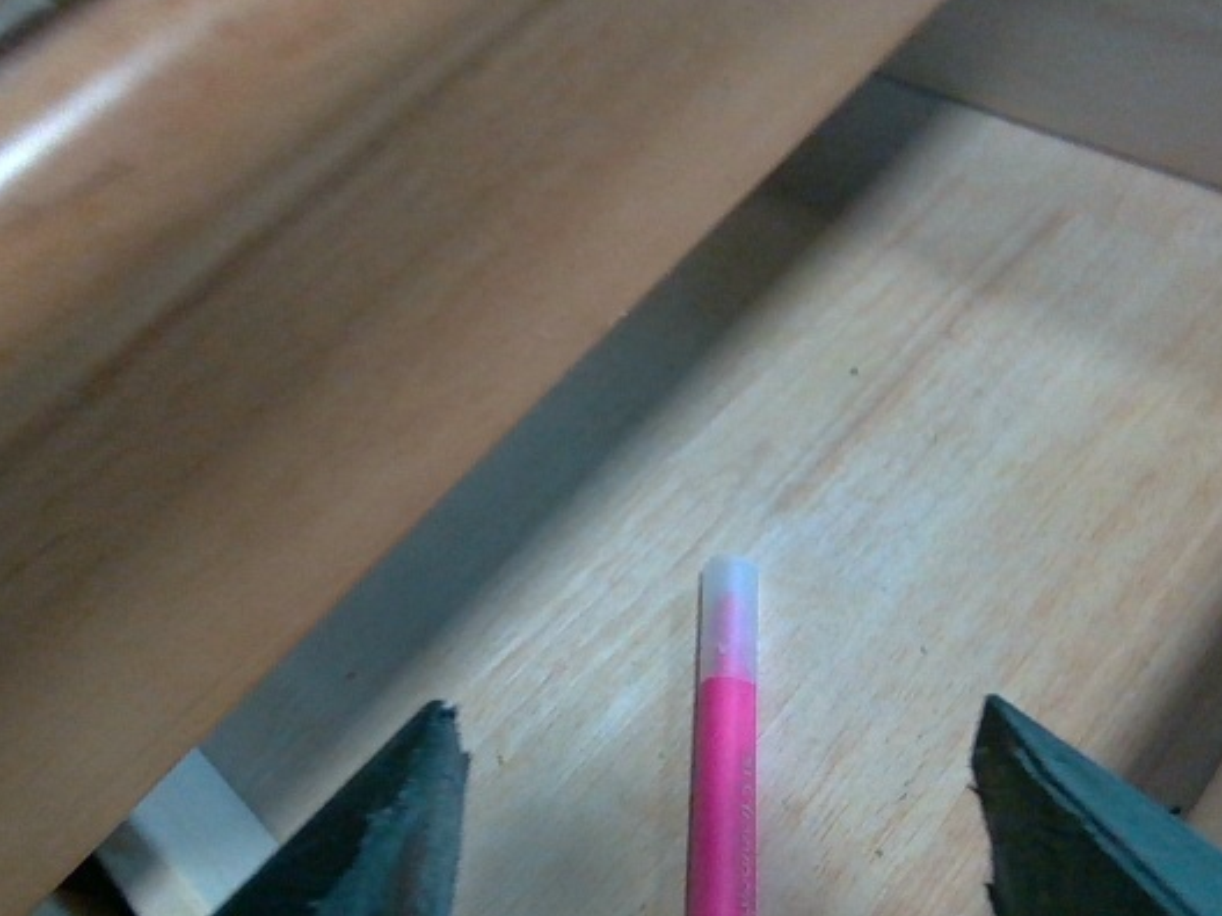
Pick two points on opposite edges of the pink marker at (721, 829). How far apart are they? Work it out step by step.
Physical size ≈ 1.6 cm
Endpoints: (692, 829), (754, 829)
Size in pixels = 754 - 692 = 62 px
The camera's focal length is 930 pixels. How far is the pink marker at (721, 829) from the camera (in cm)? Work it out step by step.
Depth = focal length × physical size / size in pixels = 930 × 1.6 / 62 = 24.0 cm
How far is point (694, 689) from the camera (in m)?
0.252
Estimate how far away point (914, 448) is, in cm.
28.1
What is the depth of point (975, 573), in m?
0.258
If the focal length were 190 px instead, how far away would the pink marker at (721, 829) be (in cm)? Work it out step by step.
Depth = focal length × physical size / size in pixels = 190 × 1.6 / 62 = 4.9 cm
